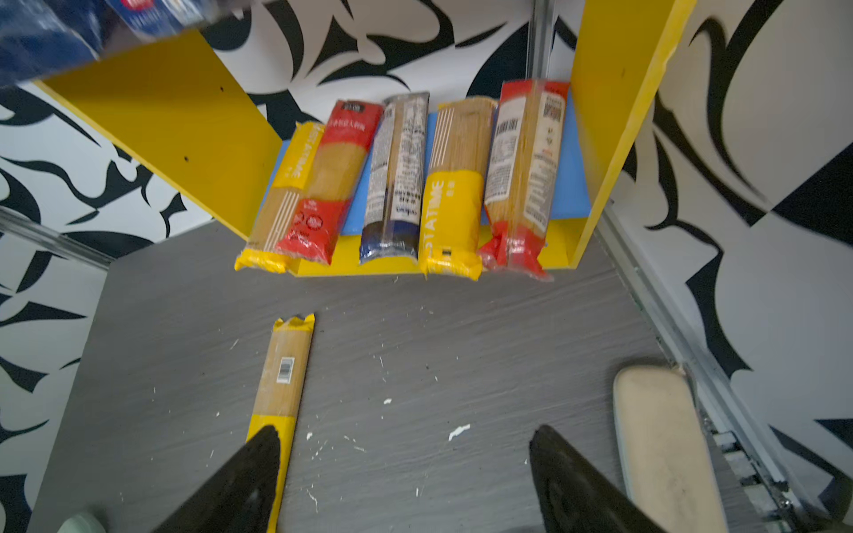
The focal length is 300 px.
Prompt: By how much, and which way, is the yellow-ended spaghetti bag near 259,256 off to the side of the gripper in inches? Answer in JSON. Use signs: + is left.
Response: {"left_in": 8.0}

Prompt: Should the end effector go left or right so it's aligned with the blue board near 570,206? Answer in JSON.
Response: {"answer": "right"}

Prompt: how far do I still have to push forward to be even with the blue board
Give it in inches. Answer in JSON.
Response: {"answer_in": 10.8}

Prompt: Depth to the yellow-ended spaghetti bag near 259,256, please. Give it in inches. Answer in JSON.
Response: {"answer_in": 16.3}

